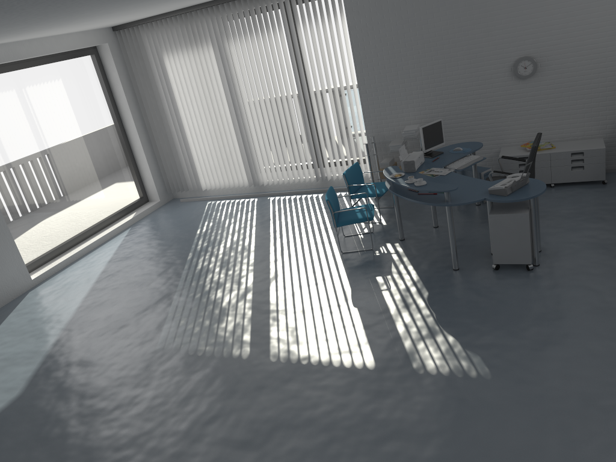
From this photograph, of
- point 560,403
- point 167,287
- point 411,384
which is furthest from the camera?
point 167,287

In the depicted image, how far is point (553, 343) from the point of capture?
4.13m

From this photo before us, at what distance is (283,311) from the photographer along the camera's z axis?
546 cm

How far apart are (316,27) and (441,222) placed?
11.2 ft

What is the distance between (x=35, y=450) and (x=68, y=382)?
877mm

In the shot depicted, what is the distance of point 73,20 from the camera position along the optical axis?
6217 millimetres

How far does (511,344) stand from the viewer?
4224mm

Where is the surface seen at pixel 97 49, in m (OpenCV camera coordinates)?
(-3.59, -3.11, 9.10)

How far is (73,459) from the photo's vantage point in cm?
406

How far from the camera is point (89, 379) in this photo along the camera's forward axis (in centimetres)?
504

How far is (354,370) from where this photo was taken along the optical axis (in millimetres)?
4330

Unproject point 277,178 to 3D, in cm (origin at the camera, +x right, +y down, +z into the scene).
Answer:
(-54, -90, 924)

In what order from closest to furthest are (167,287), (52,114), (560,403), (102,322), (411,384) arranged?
1. (560,403)
2. (411,384)
3. (102,322)
4. (167,287)
5. (52,114)

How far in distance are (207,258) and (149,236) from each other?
181 cm

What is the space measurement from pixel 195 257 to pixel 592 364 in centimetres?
505

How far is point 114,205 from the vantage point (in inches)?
371

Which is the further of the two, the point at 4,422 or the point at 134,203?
the point at 134,203

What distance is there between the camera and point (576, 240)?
5.54 meters

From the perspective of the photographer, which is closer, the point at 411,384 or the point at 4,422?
the point at 411,384

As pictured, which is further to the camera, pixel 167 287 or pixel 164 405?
pixel 167 287

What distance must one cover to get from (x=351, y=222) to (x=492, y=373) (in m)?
2.74

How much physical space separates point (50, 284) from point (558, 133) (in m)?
7.26

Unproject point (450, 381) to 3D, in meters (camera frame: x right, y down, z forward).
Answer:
(1.06, 1.12, 3.98)
